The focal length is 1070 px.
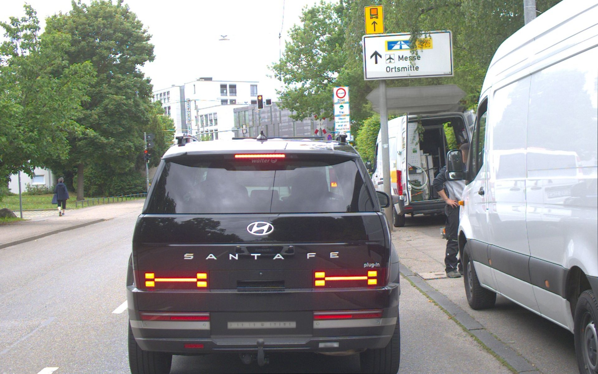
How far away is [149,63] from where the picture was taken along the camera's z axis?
198 feet

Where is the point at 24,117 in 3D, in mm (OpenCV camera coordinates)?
(-9200, -2216, 36039)

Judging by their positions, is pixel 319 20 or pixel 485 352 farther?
pixel 319 20

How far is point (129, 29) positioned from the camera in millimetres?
60163

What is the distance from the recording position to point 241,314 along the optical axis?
668cm

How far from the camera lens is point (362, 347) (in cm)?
667

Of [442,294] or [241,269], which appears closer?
[241,269]

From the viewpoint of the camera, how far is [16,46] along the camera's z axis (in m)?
33.7

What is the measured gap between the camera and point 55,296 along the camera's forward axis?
13.1m

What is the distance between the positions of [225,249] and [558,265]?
2359mm

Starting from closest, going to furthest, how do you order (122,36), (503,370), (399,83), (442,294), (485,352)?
(503,370) → (485,352) → (442,294) → (399,83) → (122,36)

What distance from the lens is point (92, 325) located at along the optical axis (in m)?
10.3

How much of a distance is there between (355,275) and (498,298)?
421 cm

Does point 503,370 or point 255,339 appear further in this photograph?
point 503,370

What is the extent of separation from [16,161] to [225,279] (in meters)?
31.4

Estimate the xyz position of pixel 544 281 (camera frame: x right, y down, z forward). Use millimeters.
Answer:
(1786, 707, 7700)

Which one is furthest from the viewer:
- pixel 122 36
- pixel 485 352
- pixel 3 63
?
pixel 122 36

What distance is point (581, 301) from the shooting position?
6.98 m

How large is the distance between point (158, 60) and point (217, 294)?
56825mm

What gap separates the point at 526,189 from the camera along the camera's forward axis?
26.7 ft

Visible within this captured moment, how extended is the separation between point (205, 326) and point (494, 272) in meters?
4.00

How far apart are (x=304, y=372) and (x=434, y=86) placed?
16.8m

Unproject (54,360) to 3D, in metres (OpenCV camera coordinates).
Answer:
(-1.93, 1.40, 8.49)
